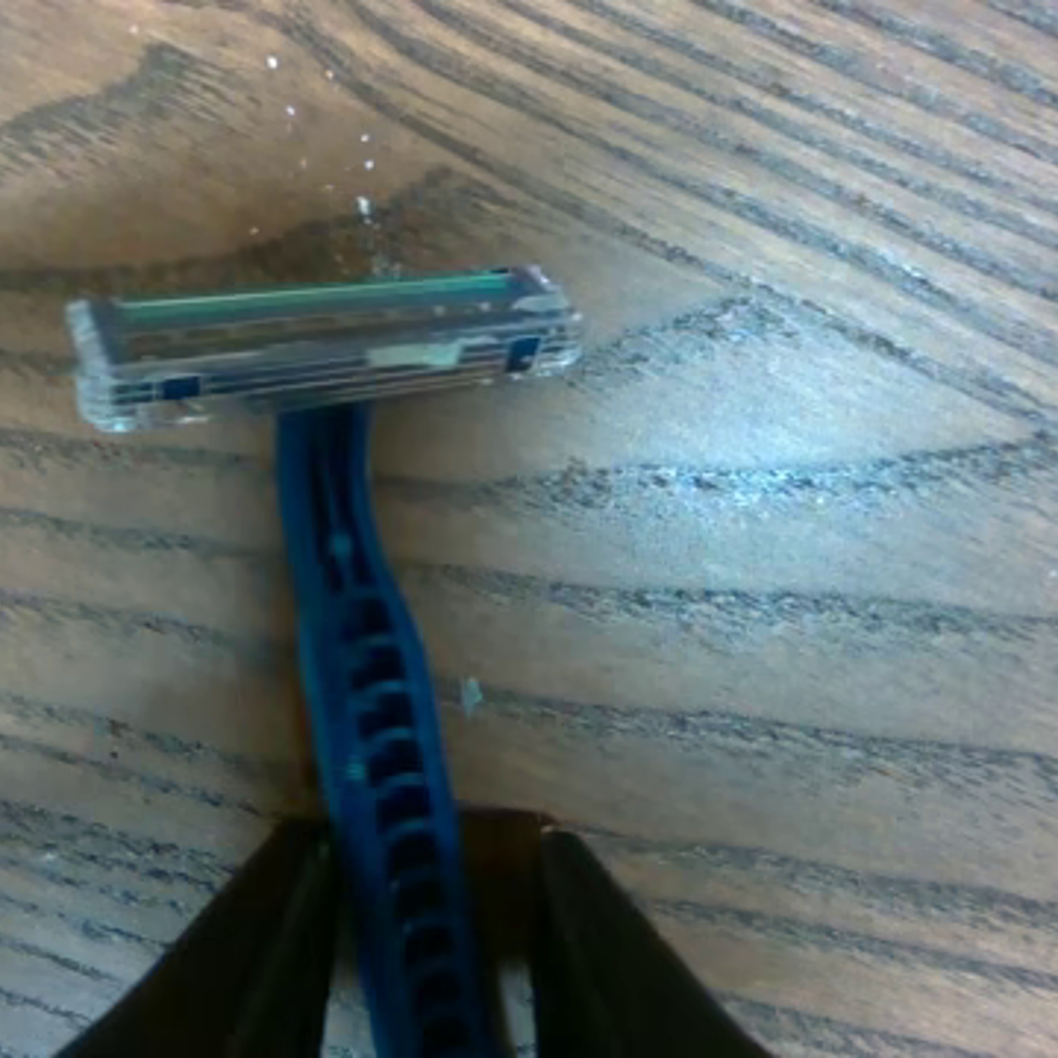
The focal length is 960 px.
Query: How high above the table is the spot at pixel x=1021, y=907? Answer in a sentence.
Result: It's 0 mm up.
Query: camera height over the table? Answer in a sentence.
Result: The camera is at 97 mm.
